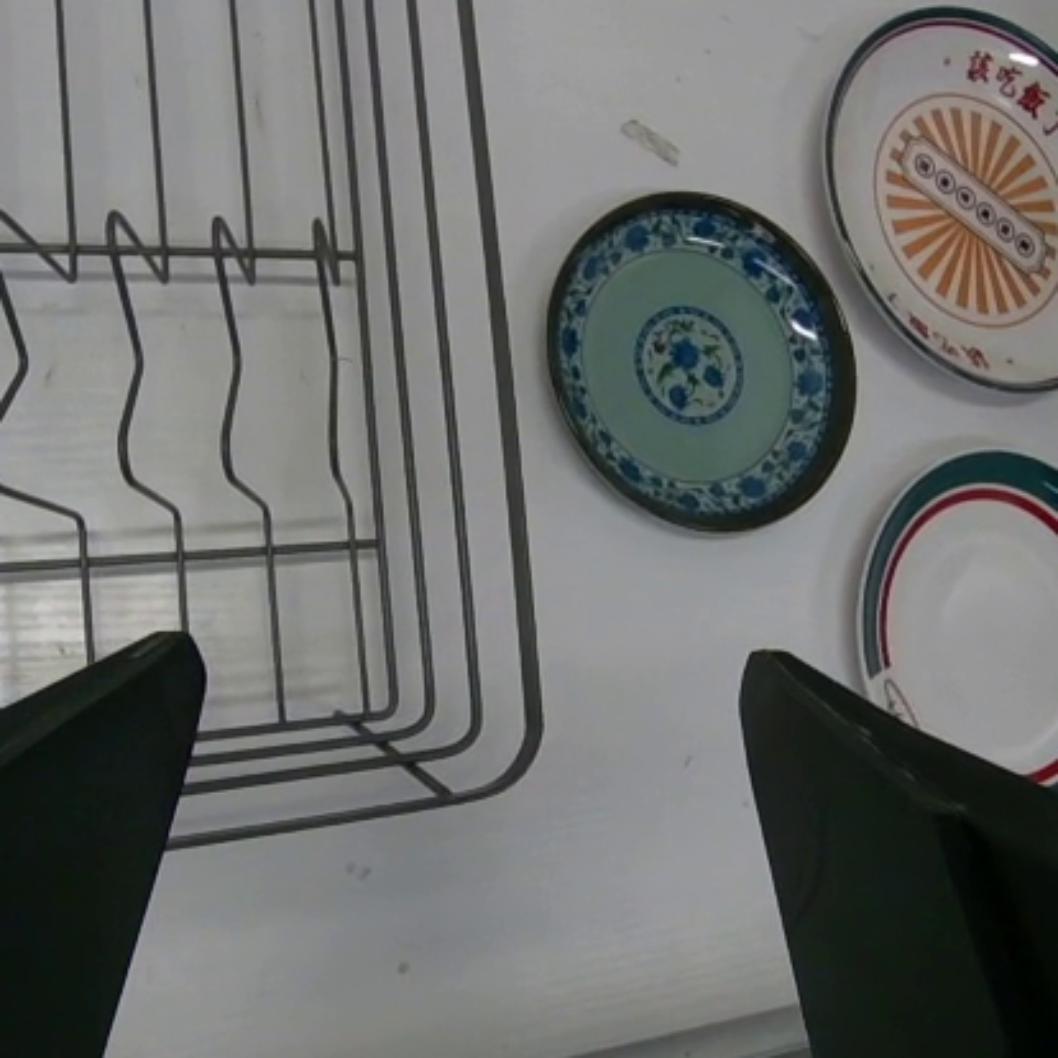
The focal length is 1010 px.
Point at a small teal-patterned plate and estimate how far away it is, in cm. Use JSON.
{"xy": [696, 333], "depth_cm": 44.5}
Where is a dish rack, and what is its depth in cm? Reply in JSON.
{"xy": [100, 302], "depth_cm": 36.5}
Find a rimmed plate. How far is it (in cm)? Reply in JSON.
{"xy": [985, 208], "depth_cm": 51.2}
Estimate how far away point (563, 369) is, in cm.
41.2
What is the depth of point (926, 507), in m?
0.469
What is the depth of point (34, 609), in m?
0.345
